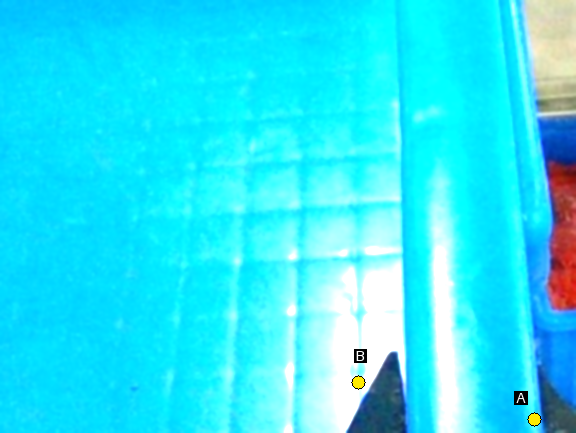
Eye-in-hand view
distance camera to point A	7.7 cm
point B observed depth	23.5 cm
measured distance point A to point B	16.1 cm
